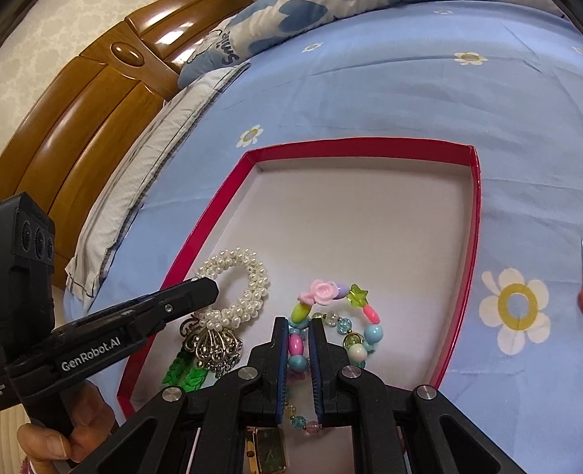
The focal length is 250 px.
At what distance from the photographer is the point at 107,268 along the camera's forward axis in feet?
1.270

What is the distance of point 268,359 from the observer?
0.282ft

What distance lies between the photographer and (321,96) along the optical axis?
0.280 m

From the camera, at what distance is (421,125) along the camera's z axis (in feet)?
0.580

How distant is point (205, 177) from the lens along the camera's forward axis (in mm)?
326

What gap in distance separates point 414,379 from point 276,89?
0.427 metres

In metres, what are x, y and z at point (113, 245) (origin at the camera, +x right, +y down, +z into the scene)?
(-0.362, 0.007, 0.410)

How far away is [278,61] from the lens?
47.3cm

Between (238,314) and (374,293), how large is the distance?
89 millimetres

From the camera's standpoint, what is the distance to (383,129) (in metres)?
0.197

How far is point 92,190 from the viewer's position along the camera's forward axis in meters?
0.646

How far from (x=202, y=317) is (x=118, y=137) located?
88.8 centimetres

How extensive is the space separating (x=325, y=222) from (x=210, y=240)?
11.6 cm

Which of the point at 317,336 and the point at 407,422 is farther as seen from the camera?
the point at 317,336

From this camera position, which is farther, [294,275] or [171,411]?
[294,275]

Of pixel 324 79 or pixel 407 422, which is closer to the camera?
pixel 407 422

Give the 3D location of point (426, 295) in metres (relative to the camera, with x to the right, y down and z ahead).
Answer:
(0.071, 0.029, 0.114)
